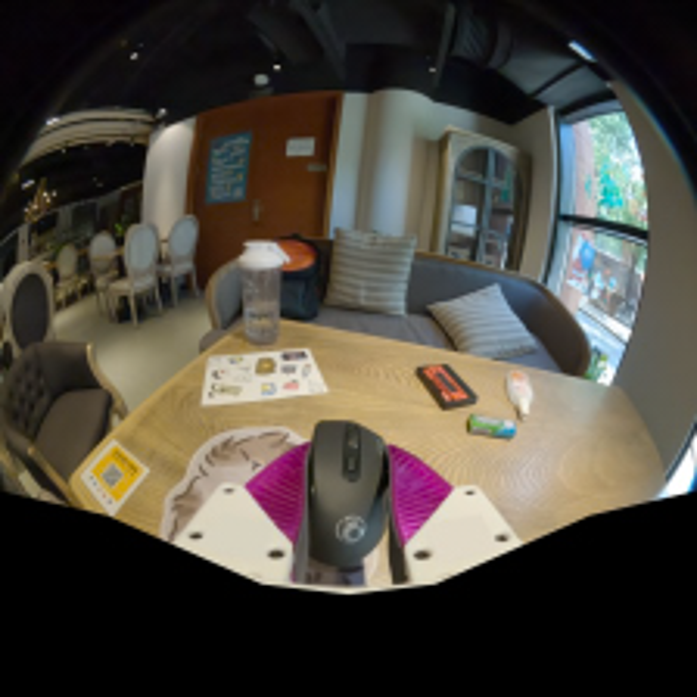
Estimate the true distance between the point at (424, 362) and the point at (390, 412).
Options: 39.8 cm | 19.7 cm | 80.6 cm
19.7 cm
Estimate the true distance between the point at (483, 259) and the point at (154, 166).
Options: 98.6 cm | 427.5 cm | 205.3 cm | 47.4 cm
427.5 cm
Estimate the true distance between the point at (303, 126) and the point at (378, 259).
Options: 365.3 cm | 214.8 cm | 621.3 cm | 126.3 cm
214.8 cm
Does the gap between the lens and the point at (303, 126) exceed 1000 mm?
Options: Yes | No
Yes
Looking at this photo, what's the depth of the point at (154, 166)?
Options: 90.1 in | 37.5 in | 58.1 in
90.1 in
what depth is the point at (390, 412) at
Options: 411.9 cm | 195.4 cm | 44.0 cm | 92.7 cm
44.0 cm
